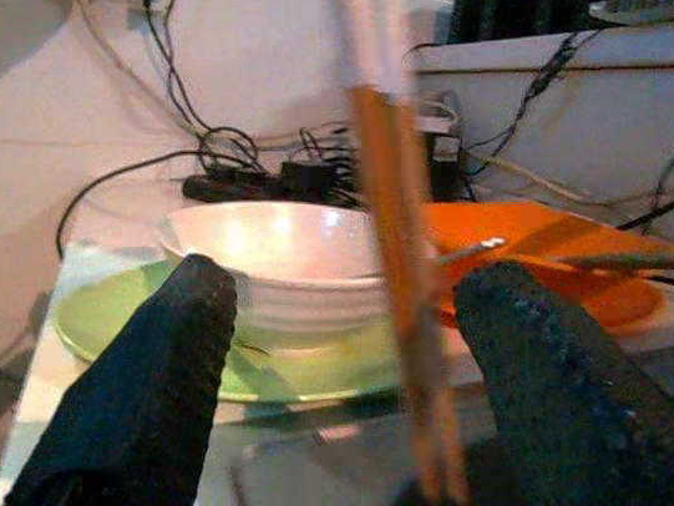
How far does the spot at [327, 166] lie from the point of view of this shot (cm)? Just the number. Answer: 58.5
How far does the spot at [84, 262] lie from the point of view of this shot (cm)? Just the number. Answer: 41.8
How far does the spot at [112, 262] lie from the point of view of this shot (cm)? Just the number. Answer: 42.0
